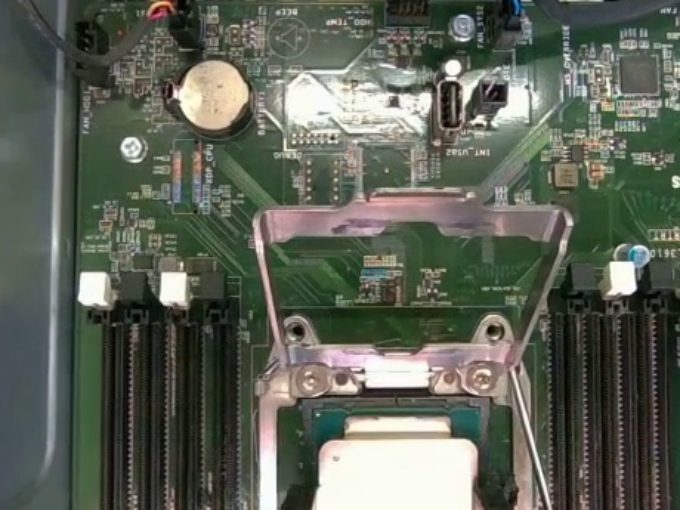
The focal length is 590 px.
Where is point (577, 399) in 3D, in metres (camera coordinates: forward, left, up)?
(0.160, -0.066, -0.041)

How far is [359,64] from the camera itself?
0.561ft

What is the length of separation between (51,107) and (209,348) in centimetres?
7.9

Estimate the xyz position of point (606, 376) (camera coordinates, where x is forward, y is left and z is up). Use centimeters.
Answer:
(16.0, -7.5, -3.4)

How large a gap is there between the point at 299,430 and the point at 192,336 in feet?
0.129

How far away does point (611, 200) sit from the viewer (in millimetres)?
167

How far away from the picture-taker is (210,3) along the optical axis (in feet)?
0.569

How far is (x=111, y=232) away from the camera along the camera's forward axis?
17.0 centimetres

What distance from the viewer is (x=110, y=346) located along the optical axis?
0.536ft

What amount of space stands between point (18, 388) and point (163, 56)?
98 millimetres

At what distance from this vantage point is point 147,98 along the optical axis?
0.564ft

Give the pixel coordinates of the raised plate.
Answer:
(408,215)

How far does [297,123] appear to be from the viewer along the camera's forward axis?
6.71 inches

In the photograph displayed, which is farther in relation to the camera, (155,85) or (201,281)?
(155,85)

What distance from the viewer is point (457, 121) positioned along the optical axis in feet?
0.517

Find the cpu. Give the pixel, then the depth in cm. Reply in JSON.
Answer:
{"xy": [393, 507], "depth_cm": 14.9}

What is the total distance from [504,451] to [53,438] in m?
0.123
